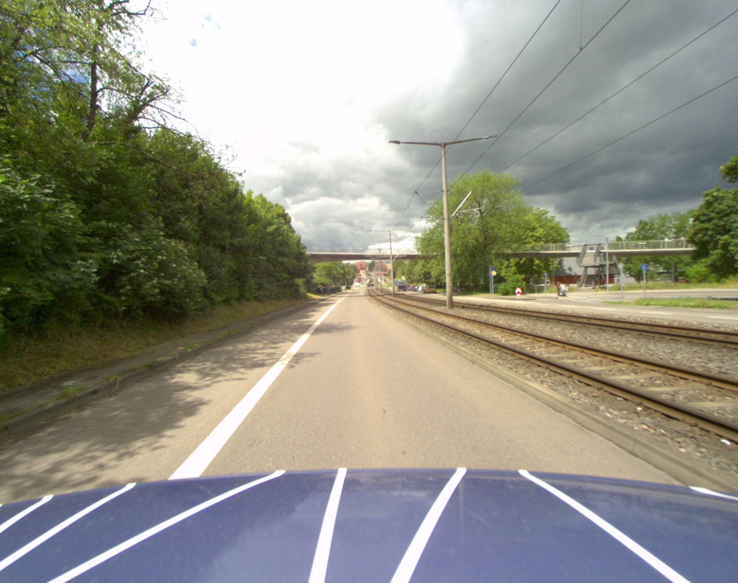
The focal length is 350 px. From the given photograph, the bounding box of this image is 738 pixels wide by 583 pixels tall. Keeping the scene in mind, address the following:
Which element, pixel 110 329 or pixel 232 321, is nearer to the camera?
pixel 110 329

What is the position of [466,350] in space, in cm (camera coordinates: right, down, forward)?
(228, 140, 861)

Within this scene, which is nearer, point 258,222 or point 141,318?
point 141,318

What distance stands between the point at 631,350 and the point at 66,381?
1149cm

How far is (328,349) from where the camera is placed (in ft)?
32.0

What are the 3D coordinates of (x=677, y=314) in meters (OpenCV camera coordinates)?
(13.35, 1.02, 16.43)

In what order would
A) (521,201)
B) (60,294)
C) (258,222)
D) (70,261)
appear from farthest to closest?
(521,201), (258,222), (70,261), (60,294)

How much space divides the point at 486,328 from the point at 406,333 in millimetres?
3004

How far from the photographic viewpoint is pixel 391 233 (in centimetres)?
5130

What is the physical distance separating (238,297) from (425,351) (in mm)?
13607

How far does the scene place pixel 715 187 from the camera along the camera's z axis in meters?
26.7

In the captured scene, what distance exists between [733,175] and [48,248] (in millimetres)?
37555

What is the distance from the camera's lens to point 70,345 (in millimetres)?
7408

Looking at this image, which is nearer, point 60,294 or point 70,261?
point 60,294

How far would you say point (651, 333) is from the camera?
10.7 meters

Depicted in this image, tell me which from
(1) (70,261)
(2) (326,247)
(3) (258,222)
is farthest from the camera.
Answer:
(2) (326,247)

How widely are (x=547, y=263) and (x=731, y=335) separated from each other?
220ft

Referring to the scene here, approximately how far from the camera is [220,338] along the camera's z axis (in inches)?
425

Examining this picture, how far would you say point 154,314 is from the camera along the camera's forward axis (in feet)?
36.3

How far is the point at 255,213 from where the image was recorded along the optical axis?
25603 millimetres

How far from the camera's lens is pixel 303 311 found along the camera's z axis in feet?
85.8

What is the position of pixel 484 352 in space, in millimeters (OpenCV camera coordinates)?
(2847, 1526, 9045)

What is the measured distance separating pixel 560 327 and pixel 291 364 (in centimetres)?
897
